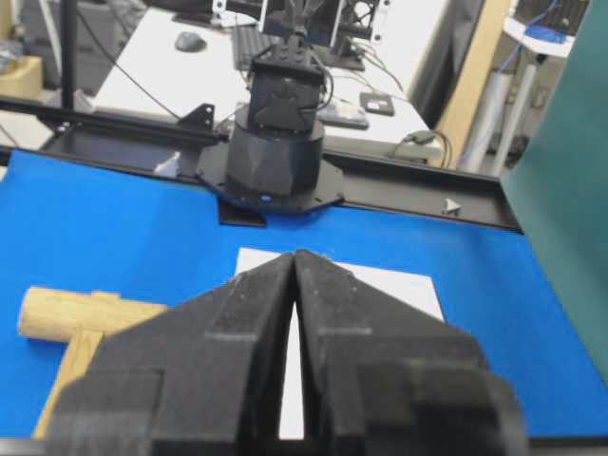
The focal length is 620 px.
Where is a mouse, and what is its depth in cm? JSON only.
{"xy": [191, 40], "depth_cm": 142.2}
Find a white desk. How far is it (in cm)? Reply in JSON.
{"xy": [162, 66], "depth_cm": 129.6}
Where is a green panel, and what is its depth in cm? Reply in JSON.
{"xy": [560, 190], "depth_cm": 68.5}
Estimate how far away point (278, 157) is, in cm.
73.9
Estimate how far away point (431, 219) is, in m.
0.81
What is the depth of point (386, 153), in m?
1.23
